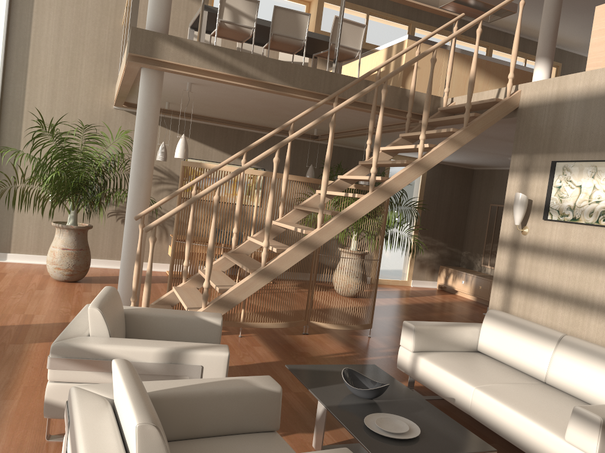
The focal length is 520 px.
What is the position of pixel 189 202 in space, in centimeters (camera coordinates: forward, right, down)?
(374, -81, -17)

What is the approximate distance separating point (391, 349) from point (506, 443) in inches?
77.7

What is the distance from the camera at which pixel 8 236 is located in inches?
290

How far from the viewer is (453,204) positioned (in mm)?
10089

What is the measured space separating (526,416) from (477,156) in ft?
19.0

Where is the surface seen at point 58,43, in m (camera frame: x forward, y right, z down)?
(7.35, -3.42, -2.56)

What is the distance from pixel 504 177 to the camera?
943 cm

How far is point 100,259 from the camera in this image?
784cm

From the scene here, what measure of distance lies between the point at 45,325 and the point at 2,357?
2.87 ft

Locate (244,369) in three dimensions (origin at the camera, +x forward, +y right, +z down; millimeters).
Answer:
(4238, -466, 1159)

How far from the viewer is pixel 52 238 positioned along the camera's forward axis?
7574mm

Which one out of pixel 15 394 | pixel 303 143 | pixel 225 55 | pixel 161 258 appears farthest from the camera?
pixel 303 143

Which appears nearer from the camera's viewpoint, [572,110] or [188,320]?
[188,320]

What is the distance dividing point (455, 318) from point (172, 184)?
4659 millimetres

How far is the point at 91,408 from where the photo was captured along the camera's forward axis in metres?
1.93

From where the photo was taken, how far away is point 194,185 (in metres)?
4.67

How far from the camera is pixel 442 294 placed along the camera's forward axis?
949 cm

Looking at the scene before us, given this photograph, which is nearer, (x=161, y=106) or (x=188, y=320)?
(x=188, y=320)

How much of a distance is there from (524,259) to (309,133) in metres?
4.80

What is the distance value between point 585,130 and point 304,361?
2970mm

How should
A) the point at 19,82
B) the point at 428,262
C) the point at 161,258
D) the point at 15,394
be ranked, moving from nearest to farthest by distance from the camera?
the point at 15,394 < the point at 19,82 < the point at 161,258 < the point at 428,262

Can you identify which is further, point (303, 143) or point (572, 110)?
point (303, 143)

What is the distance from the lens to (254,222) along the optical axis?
16.6 ft
